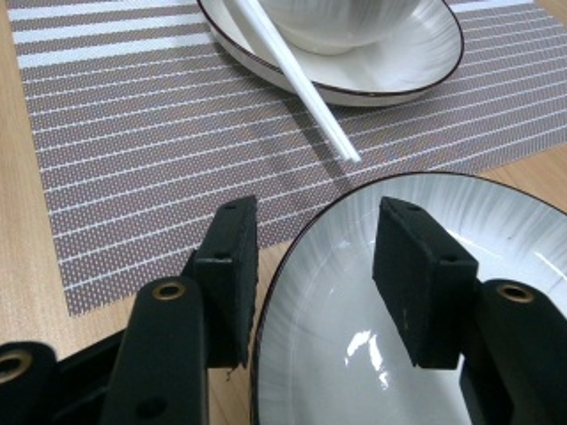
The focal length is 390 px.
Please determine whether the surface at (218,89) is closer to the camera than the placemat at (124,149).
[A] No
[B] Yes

[A] No

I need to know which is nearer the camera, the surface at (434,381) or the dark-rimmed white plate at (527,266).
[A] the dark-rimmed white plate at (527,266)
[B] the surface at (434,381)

[B] the surface at (434,381)

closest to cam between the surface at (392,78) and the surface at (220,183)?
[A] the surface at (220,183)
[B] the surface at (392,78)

[A] the surface at (220,183)

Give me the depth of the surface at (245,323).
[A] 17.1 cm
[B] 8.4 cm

[B] 8.4 cm

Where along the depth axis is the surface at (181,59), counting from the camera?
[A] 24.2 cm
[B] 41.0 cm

[A] 24.2 cm

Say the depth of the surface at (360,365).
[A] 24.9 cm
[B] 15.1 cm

[B] 15.1 cm

